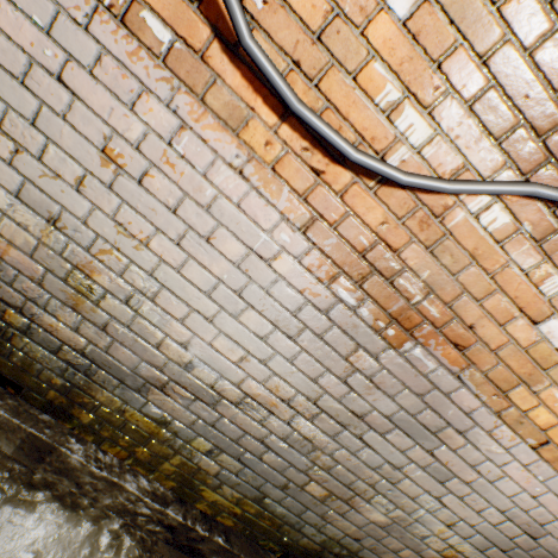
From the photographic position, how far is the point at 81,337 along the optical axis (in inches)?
66.1

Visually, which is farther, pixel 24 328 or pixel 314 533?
pixel 314 533

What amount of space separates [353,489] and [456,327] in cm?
108

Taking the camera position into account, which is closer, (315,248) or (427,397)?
(315,248)

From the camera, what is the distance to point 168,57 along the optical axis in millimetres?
1195

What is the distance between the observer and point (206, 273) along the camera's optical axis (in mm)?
1516

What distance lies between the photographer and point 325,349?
1641mm

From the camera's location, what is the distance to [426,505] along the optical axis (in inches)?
80.3

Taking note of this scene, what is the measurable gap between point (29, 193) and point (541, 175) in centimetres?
179

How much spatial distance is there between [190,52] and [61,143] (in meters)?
0.56

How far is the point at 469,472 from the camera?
192cm

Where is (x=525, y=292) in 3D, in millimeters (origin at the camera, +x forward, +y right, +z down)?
(1457, 934, 51)

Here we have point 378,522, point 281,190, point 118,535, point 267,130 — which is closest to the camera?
point 267,130

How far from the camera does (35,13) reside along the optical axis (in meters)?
1.17

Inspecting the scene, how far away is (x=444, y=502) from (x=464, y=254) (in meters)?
1.44

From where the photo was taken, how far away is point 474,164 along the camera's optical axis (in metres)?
1.26

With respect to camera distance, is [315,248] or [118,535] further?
[118,535]

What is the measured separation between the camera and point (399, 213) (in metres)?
1.36

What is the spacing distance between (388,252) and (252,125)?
2.18 ft

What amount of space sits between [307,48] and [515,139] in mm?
706

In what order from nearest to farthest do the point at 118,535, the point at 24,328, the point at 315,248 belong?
the point at 315,248 → the point at 24,328 → the point at 118,535

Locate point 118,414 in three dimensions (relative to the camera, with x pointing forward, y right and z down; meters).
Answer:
(1.87, -0.80, 0.67)

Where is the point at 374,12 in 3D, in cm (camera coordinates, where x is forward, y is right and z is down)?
(109, 27, -75)
